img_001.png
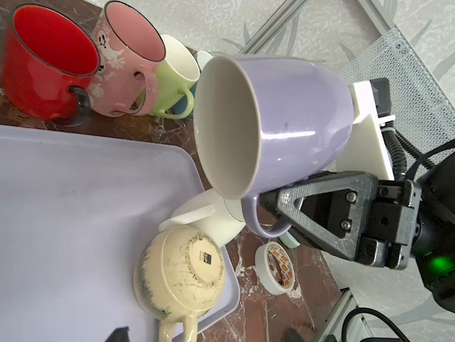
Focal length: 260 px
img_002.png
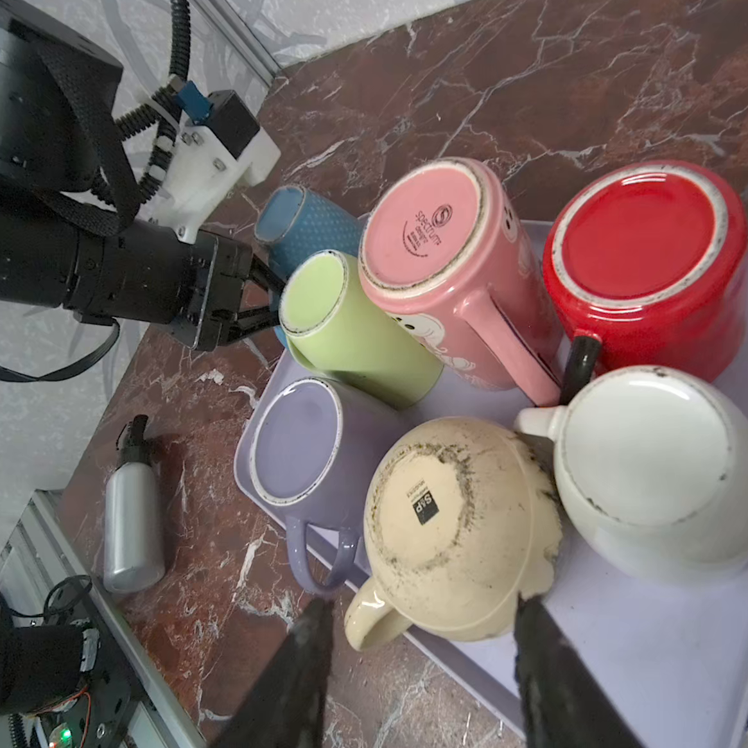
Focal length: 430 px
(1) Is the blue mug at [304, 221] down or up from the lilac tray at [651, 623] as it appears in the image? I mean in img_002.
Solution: up
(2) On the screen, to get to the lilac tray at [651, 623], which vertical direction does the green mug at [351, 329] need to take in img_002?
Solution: down
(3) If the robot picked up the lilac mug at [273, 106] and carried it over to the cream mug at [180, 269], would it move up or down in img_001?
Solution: down
